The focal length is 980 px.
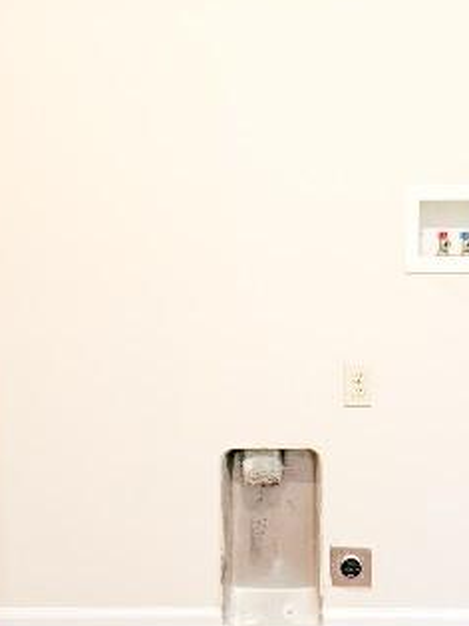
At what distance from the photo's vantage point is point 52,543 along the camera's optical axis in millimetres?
2690

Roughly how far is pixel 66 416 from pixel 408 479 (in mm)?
913

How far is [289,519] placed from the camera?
8.71ft

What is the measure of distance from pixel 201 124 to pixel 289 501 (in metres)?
1.02

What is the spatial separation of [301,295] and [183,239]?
333mm

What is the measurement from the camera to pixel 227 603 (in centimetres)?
268

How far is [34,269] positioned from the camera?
101 inches

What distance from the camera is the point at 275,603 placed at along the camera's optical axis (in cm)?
268

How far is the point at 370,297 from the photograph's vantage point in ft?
8.24

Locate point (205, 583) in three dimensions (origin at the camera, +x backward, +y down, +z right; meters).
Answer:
(-2.66, 0.72, -0.07)

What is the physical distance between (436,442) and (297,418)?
37 centimetres

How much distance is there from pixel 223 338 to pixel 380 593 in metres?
0.80

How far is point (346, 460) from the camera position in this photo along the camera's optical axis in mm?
2584

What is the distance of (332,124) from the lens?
2.44 m

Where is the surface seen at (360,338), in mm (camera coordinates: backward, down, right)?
(-2529, 65, 328)

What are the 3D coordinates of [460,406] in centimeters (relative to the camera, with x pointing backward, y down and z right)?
(-254, 24, 59)

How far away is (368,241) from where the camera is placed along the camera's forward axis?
8.16ft

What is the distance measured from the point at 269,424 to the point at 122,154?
0.79m
